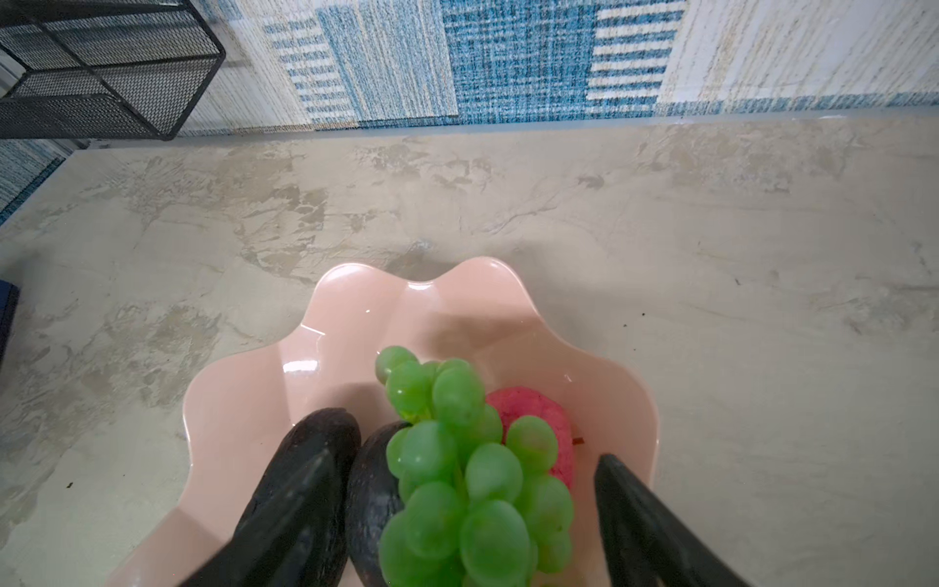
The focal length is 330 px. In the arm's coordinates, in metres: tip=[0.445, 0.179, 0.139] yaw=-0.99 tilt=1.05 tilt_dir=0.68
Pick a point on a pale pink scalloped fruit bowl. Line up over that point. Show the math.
Pale pink scalloped fruit bowl: pixel (355, 290)
Going straight down, the gripper lands at: (500, 501)
Offset right in the picture: about -0.088 m
Offset up in the picture: about 0.112 m
Picture right, in the arm's axes = (cos(yaw), sin(yaw)) = (cos(-0.99), sin(-0.99)) = (0.549, -0.836)
Picture up, in the arm's axes = (-sin(yaw), cos(yaw)) = (0.836, 0.549)
Move = offset right * picture right + offset up * picture up = -0.088 * (0.549, -0.836) + 0.112 * (0.836, 0.549) = (0.045, 0.135) m
Target = tip + move = (0.445, 0.179) + (0.045, 0.135) = (0.490, 0.314) m
Length of the move = sqrt(0.045^2 + 0.135^2) = 0.142 m
Already lined up (within 0.02 m)? 0.142 >= 0.02, so no
